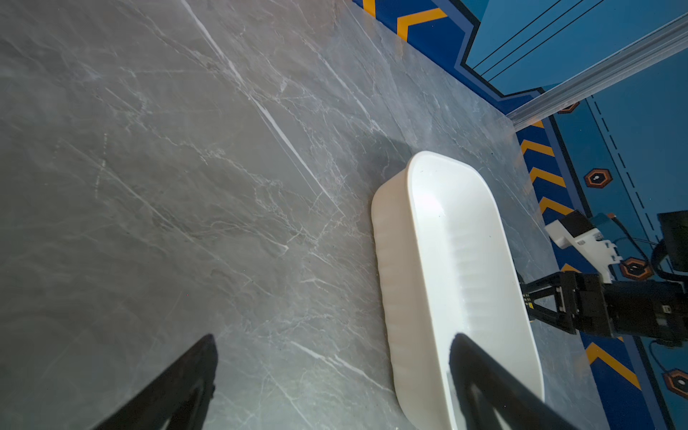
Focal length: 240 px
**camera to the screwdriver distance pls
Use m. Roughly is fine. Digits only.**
No screwdriver in view

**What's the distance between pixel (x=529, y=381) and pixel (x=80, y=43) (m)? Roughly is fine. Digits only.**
0.47

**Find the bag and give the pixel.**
No bag in this image

